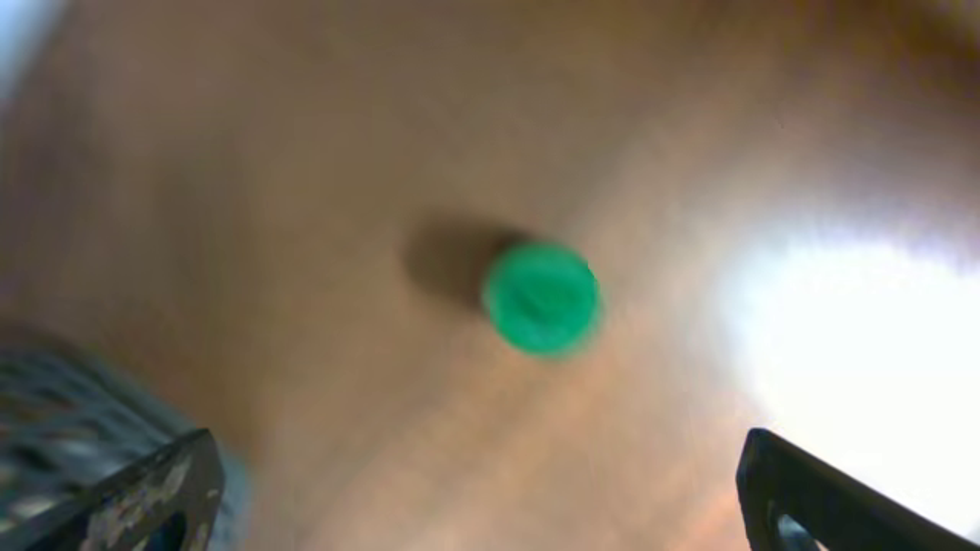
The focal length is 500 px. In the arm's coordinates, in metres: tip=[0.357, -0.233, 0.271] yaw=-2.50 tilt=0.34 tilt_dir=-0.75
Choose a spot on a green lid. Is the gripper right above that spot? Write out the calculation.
Green lid: pixel (539, 283)
Spot straight below the gripper: (508, 303)
Error right in the picture ≈ 0.018 m
Error up in the picture ≈ 0.011 m
Picture right, in the arm's axes = (cos(yaw), sin(yaw)) = (cos(-2.50), sin(-2.50)) = (-0.801, -0.598)
Picture up, in the arm's axes = (-sin(yaw), cos(yaw)) = (0.598, -0.801)
Move = error right * picture right + error up * picture up = 0.018 * (-0.801, -0.598) + 0.011 * (0.598, -0.801) = (-0.008, -0.020) m
Target = tip + move = (0.357, -0.233) + (-0.008, -0.020) = (0.349, -0.253) m
Length of the move = sqrt((-0.008)^2 + (-0.020)^2) = 0.022 m
Lined up (within 0.02 m)? 0.022 >= 0.02, so no
